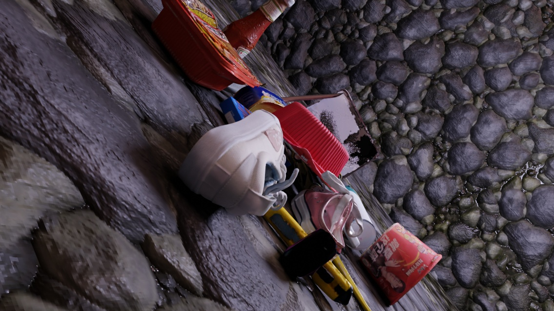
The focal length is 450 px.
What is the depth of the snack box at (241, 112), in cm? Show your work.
Edge pixels: (220, 107), (290, 163)
Actual span across the view ≈ 15.0 cm
Span in pixels = √((290 - 220)² + (163 - 107)²) = 90 px
Distance from the camera = focal length × actual span / span in pixels = 450 × 15.0 / 90 = 75.0 cm
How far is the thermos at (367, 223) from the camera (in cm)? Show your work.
Edge pixels: (352, 188), (353, 249)
Actual span across the view ≈ 13.4 cm
Span in pixels = √((353 - 352)² + (249 - 188)²) = 61 px
Distance from the camera = focal length × actual span / span in pixels = 450 × 13.4 / 61 = 98.9 cm
